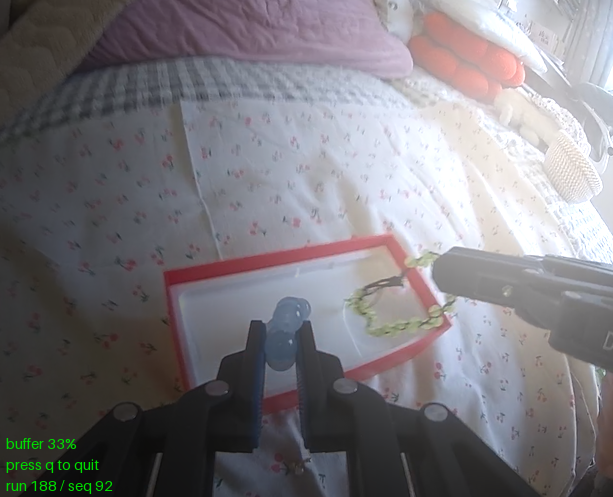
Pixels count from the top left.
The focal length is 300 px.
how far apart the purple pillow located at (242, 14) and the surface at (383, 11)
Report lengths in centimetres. 40.7 cm
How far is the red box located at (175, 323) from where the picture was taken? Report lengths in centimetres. 15.2 cm
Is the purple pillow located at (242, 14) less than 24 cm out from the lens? no
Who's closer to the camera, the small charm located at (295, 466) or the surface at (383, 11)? the small charm located at (295, 466)
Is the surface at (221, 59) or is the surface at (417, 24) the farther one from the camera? the surface at (417, 24)
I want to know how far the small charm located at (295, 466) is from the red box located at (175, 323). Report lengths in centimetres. 12.4 cm
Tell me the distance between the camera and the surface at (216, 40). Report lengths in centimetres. 43.6 cm
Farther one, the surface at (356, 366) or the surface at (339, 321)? the surface at (339, 321)
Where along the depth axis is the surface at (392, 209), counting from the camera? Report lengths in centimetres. 32.7 cm
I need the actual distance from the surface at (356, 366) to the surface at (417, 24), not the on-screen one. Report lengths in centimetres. 102.4 cm
